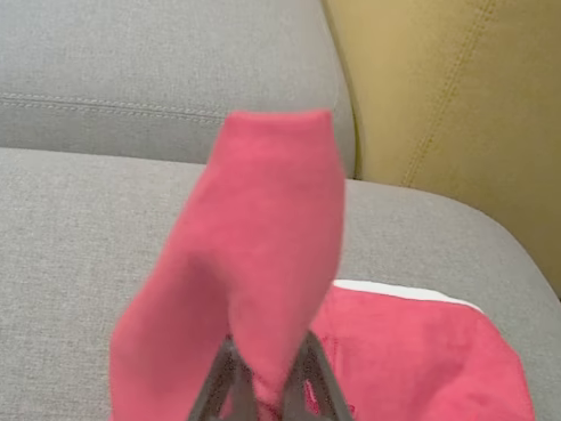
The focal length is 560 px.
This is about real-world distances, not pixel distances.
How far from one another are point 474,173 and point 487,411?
1.039ft

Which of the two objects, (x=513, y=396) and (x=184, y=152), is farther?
(x=184, y=152)

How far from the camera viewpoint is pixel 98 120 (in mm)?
530

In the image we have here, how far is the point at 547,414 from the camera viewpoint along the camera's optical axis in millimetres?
330

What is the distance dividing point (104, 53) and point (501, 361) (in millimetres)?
447

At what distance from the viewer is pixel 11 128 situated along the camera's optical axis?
0.518 m

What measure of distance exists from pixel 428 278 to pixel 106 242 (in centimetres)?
21.6

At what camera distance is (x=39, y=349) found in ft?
0.901

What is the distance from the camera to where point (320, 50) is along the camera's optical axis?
2.166 ft

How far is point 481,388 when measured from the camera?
11.29 inches

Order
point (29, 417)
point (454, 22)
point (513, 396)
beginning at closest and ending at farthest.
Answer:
point (29, 417) → point (513, 396) → point (454, 22)

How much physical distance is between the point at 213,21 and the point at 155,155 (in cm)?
17.5

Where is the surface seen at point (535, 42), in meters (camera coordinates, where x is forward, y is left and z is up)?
(0.465, -0.198, 0.128)

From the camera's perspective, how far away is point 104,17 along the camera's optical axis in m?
0.589

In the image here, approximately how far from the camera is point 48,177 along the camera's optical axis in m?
0.391

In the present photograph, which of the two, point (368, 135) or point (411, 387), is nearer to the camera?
point (411, 387)

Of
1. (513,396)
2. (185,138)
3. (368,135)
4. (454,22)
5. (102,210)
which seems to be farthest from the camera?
(368,135)

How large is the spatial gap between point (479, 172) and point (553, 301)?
6.40 inches

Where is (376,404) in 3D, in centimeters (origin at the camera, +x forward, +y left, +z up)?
(25.3, -4.5, -9.0)

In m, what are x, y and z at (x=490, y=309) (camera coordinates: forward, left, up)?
(0.386, -0.145, -0.068)

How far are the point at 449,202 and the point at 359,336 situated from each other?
0.802 ft

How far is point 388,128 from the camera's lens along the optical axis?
58.5 centimetres

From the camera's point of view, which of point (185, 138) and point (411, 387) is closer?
point (411, 387)
